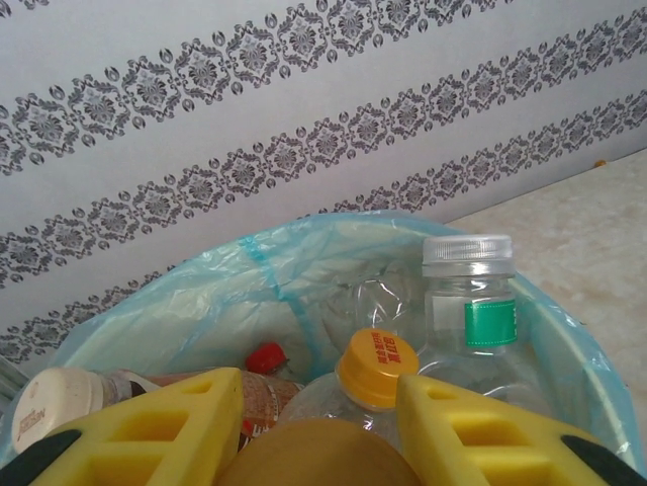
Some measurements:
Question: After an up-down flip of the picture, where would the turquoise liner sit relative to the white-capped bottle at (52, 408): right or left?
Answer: right

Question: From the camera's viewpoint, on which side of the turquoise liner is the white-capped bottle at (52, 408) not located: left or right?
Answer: right

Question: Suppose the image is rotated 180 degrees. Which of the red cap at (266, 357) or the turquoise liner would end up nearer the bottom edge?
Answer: the turquoise liner

